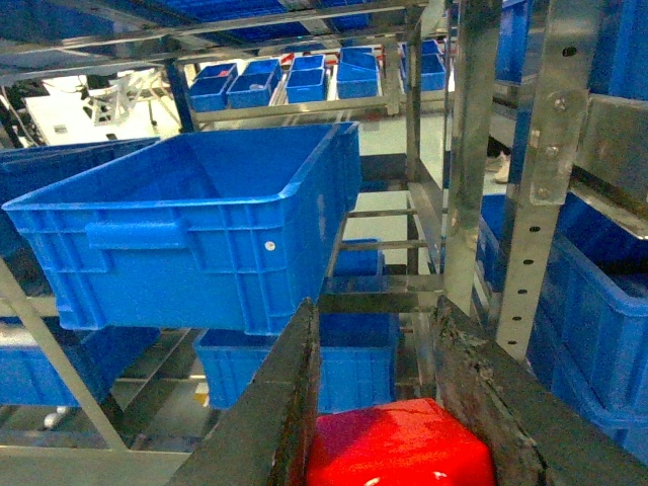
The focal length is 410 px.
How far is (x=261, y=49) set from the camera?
1.012m

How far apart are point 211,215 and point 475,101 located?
0.288 meters

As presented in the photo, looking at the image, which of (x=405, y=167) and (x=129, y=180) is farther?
(x=405, y=167)

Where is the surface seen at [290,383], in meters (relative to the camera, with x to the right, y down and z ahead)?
(-0.007, 0.023, 0.070)

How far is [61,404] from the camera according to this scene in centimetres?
97.6

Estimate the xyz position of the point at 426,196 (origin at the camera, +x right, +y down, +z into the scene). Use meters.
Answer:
(0.239, -0.135, 1.013)

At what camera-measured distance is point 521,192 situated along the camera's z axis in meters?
0.485

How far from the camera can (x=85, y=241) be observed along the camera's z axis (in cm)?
44.3

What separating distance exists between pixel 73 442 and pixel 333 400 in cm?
58.9

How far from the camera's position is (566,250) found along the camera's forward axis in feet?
2.023

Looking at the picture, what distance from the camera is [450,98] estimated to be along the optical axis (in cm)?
44.9

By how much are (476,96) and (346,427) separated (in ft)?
1.319

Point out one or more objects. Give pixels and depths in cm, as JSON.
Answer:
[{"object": "shelf", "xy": [547, 152], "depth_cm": 45.3}, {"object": "red block", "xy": [400, 447], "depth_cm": 7.1}]

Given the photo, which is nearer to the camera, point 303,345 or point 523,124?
point 303,345

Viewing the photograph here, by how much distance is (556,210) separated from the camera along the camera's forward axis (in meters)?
0.492

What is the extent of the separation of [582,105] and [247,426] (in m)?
0.488

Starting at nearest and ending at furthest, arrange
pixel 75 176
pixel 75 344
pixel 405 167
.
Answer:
pixel 75 176, pixel 75 344, pixel 405 167

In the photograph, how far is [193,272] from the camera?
443 millimetres
